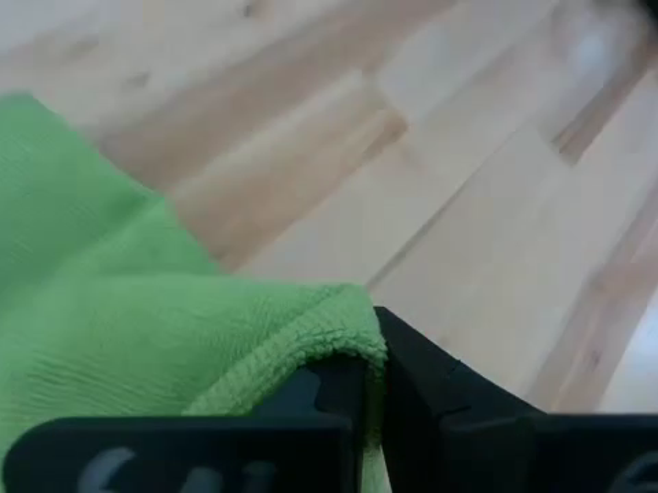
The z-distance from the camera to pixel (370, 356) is 8.2 cm.
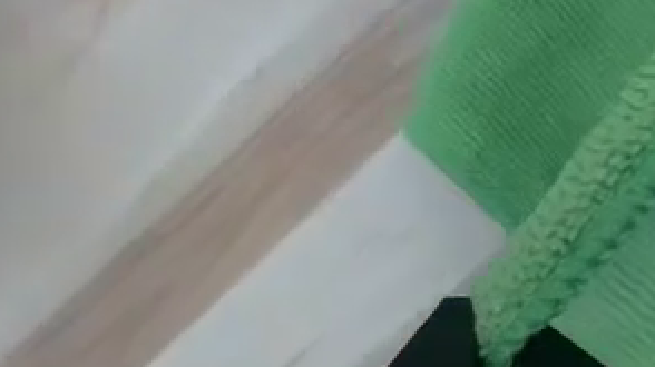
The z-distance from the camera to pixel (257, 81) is 21.9 cm.
